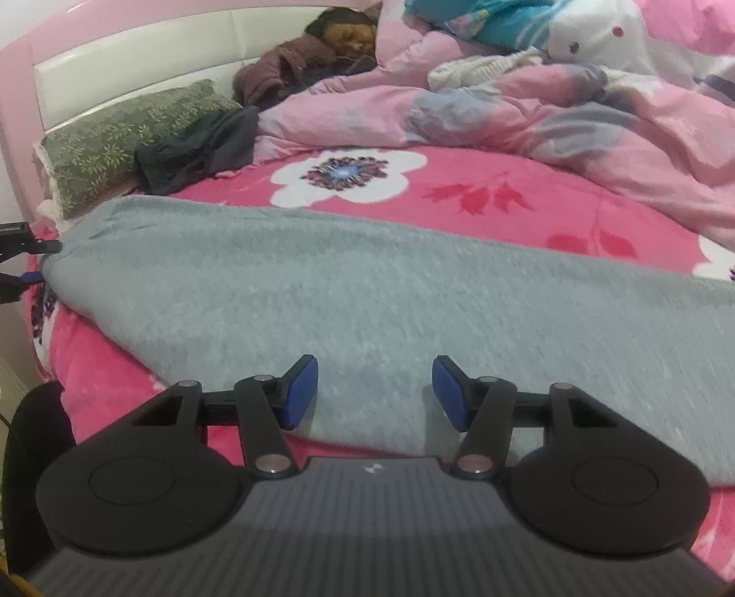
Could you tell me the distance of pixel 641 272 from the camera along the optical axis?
0.777 feet

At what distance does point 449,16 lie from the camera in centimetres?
57.9

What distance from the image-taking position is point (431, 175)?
0.467m

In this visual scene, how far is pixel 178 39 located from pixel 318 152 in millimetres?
681

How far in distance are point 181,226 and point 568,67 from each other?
0.641m

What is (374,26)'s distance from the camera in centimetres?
79.5

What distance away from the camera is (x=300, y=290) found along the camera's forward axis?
0.254 meters

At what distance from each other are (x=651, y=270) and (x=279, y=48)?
103.1cm

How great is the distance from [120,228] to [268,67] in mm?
653

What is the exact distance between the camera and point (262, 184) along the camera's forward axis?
0.498 meters

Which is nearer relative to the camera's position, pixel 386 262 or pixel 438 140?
pixel 386 262

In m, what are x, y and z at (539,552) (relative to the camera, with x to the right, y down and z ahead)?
(0.024, 0.039, 0.034)

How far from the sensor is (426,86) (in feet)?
2.143

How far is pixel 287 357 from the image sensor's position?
0.205 m

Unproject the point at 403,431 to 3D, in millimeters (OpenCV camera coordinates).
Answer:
(14, 74, 162)

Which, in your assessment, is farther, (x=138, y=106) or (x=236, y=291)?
(x=138, y=106)

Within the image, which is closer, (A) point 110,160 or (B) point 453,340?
(B) point 453,340

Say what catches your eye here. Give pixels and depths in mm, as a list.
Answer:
- rumpled pink duvet [528,120]: 494 mm
- dark grey garment [201,147]: 537 mm
- green patterned pillow [123,137]: 487 mm
- pink flowered bed cover [505,197]: 398 mm
- grey fuzzy garment [367,294]: 248 mm
- brown coat [285,69]: 777 mm
